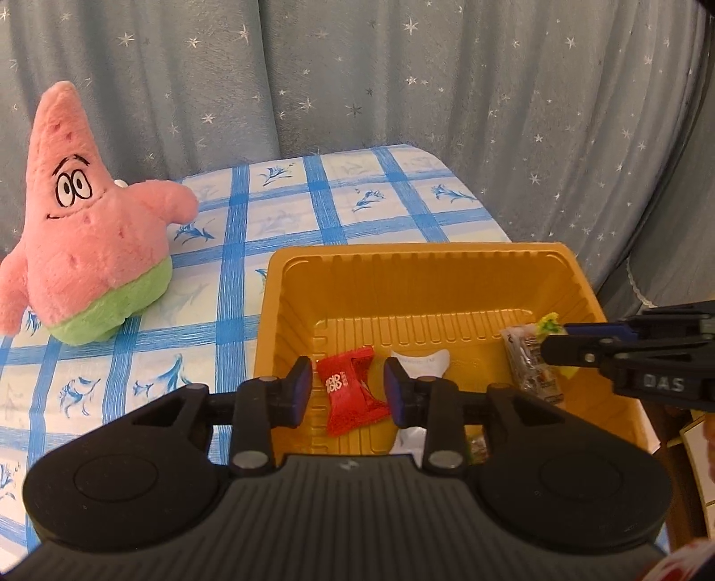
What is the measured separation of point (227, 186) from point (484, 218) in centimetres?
37.6

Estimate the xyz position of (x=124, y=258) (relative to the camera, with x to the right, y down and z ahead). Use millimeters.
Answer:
(-191, -20, 238)

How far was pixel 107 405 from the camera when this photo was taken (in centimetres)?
23.5

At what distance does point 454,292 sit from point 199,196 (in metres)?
0.390

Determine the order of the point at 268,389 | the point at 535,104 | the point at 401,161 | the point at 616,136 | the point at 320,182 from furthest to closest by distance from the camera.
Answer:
1. the point at 616,136
2. the point at 535,104
3. the point at 401,161
4. the point at 320,182
5. the point at 268,389

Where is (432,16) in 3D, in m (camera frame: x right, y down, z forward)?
(0.140, -0.446, 0.412)

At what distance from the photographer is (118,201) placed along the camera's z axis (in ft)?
0.795

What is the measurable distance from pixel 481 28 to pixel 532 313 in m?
0.560

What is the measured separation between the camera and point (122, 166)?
1.711 feet

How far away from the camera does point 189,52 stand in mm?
352

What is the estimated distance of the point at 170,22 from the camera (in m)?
0.320

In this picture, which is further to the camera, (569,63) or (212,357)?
(569,63)

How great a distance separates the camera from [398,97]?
53.0 cm

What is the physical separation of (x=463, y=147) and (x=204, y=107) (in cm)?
54.2

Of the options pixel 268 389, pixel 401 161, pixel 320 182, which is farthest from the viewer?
pixel 401 161

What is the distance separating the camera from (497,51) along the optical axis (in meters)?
0.507

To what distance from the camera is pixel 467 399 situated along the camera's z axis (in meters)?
0.092

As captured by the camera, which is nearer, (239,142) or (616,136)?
(239,142)

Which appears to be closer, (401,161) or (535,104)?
(401,161)

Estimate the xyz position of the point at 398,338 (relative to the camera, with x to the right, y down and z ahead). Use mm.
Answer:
(43, 49, 287)

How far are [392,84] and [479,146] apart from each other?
282 mm

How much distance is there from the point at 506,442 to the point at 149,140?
699 mm

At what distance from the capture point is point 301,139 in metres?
0.586
